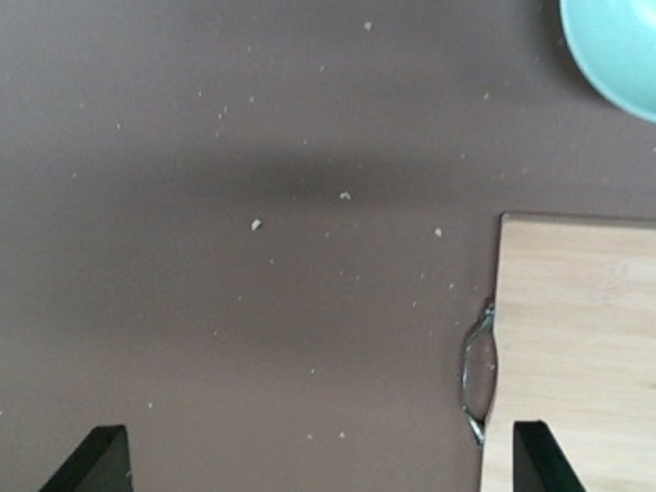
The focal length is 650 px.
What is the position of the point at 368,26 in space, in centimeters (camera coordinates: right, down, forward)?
(2.4, -12.9, 37.0)

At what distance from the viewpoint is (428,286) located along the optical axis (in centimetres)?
43.2

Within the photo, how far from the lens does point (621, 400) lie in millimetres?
418

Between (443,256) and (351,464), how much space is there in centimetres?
19.3

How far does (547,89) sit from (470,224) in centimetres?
9.6

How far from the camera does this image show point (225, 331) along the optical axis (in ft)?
1.598

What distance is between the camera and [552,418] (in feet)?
1.430

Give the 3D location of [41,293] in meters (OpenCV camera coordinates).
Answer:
(-0.219, 0.035, 0.514)

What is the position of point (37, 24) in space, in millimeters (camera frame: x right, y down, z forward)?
(-188, -144, 420)

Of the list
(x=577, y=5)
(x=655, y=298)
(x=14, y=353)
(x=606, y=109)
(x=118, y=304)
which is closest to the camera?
(x=577, y=5)

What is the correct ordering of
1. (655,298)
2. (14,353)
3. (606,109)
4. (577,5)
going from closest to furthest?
(577,5)
(606,109)
(655,298)
(14,353)

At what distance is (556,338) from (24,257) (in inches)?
15.29

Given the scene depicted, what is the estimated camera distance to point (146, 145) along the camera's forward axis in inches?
17.24

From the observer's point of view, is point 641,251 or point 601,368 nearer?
point 641,251

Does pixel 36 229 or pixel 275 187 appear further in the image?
pixel 36 229

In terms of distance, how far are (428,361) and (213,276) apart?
0.534ft

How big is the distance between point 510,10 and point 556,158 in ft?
0.298

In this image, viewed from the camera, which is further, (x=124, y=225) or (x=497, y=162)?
(x=124, y=225)

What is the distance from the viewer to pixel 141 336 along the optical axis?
50.8 centimetres

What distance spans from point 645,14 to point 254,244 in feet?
0.913

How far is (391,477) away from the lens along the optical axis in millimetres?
507

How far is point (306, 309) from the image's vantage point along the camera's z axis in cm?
46.3

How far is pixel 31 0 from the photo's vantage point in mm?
414
